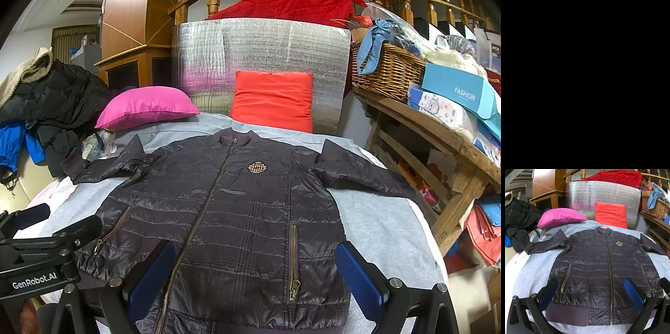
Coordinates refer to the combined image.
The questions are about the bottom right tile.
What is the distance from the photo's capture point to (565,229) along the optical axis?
0.62m

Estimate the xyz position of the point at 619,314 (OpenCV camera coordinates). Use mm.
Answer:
(93, 183, 158)

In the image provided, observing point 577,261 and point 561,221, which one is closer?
point 577,261

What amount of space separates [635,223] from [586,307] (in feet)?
3.69

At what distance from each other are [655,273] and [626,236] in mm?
342

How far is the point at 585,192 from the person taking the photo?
0.81m

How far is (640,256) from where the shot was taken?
35.1 centimetres

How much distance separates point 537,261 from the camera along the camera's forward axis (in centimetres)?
37.1

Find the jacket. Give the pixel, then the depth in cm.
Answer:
[597,264], 32.6 cm

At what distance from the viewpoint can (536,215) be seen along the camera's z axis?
0.52 metres

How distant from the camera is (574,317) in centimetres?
16.4

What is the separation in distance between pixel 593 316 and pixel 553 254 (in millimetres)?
351

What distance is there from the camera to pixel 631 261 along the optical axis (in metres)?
0.33

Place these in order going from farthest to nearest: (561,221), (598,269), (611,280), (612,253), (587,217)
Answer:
(587,217) > (561,221) > (612,253) > (598,269) > (611,280)

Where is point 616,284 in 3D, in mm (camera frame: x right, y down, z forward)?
(98, 112, 234)

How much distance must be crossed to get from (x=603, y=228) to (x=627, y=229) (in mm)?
256

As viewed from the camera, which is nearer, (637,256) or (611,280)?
(611,280)

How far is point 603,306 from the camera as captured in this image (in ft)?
0.61
